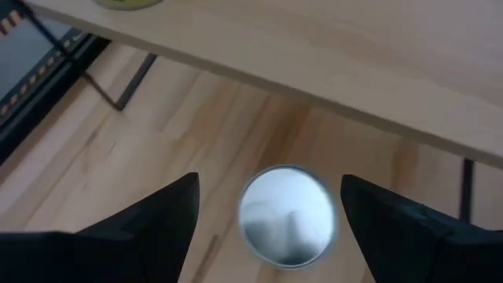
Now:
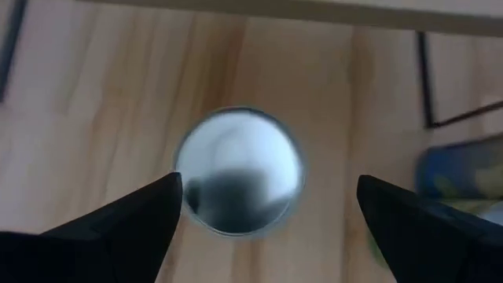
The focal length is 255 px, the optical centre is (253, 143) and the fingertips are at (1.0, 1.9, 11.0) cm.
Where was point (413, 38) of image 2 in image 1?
[460, 159]
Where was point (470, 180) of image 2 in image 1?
out of view
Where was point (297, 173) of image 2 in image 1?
[332, 227]
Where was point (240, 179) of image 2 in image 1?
[283, 221]
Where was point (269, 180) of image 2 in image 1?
[306, 225]
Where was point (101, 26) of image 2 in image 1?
[199, 83]
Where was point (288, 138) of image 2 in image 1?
[327, 195]
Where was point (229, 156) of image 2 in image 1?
[277, 202]
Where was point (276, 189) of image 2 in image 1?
[312, 234]
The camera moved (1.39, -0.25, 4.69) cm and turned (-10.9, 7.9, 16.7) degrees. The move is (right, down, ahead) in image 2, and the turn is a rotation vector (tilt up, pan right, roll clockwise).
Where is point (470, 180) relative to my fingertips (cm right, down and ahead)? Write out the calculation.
Same point in image 1: out of view, so can't triangulate
Depth by eye ≈ 18.3 cm
Right of the camera ≈ 15.8 cm
Down from the camera ≈ 2.7 cm
From the fingertips = (right, down, depth) - fingertips = (15.8, 2.7, 18.3) - (1.0, 1.9, 11.0) = (14.8, 0.8, 7.3) cm
Between the fingers? no
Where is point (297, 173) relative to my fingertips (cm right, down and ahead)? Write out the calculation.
Same point in image 1: (332, 227)
Lens distortion: small, but the parallax is too slight for a reliable depth
Depth by eye ≈ 13.4 cm
Right of the camera = (x - centre x) * depth / focal length = (297 - 253) * 13.4 / 255 = 2.3 cm
Down from the camera = (y - centre y) * depth / focal length = (173 - 143) * 13.4 / 255 = 1.6 cm
From the fingertips = (right, down, depth) - fingertips = (2.3, 1.6, 13.4) - (1.0, 1.9, 11.0) = (1.3, -0.3, 2.4) cm
Between the fingers? no
